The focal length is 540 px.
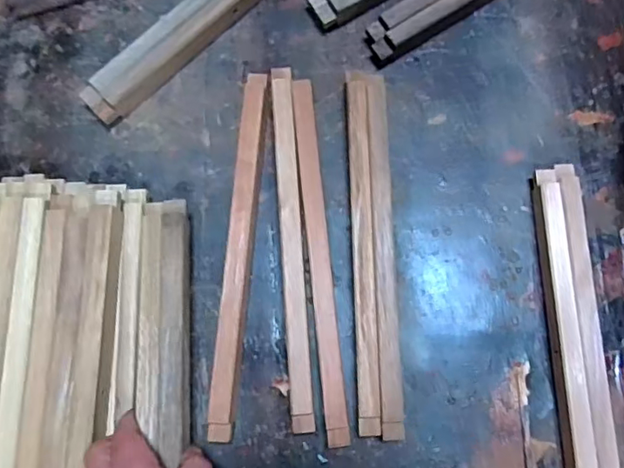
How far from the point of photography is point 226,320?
507 mm

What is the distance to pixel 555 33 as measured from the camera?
588 mm

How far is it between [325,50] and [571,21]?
0.911 feet

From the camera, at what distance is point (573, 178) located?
52.2 centimetres

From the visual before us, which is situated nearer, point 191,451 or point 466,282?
point 191,451

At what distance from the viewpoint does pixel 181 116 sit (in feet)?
1.954

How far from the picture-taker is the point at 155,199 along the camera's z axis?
0.569 metres

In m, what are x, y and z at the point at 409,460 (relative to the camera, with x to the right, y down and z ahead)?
(0.093, 0.213, 0.493)

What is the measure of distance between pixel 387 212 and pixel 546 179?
0.166 metres

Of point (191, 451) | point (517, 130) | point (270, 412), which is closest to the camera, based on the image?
point (191, 451)

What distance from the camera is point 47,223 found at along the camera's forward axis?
1.677ft

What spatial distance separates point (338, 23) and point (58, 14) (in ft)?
1.016

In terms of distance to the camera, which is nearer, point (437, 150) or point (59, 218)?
point (59, 218)

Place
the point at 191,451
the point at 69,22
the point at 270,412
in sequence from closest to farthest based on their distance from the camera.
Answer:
the point at 191,451 < the point at 270,412 < the point at 69,22

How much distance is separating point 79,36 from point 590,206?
1.907 ft

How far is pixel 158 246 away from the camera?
20.31 inches

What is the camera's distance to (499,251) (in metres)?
0.535

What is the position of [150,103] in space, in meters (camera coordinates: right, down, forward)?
(-0.169, -0.139, 0.603)

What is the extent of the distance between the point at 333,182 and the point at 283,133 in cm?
7.0

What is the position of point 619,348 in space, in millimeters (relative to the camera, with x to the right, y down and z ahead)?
(303, 113, 501)

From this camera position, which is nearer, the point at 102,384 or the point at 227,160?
the point at 102,384

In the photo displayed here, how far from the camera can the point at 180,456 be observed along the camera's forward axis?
0.449 m

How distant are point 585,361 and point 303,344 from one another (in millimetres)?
262
